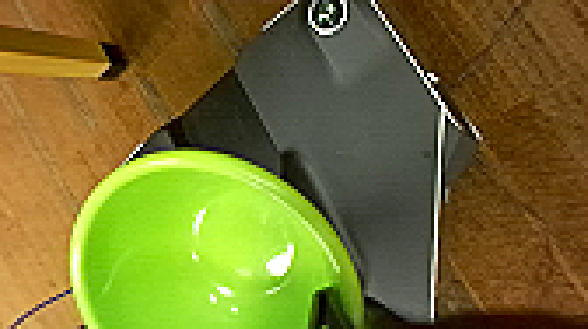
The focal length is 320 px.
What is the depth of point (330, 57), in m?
0.444
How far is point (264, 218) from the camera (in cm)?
15.3
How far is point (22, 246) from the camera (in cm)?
141.2
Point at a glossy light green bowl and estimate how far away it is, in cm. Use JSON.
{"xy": [208, 250], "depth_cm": 16.5}
